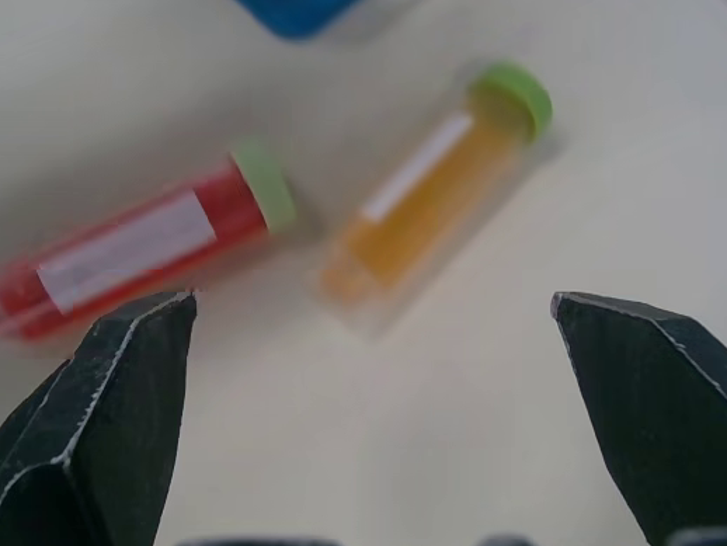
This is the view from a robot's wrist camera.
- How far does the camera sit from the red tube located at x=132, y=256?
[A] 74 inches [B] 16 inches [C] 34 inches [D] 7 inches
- D
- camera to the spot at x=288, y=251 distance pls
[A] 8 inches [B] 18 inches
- A
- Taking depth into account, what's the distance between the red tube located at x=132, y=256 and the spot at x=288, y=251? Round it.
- 2 inches
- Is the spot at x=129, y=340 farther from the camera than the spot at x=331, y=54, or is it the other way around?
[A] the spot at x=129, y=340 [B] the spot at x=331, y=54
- B
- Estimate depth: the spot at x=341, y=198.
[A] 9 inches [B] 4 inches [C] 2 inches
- A
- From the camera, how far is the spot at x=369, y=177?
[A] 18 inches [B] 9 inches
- B
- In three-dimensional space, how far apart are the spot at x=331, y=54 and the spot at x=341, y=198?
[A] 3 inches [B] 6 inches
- A
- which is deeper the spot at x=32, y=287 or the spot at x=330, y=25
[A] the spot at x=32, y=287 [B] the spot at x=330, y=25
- B
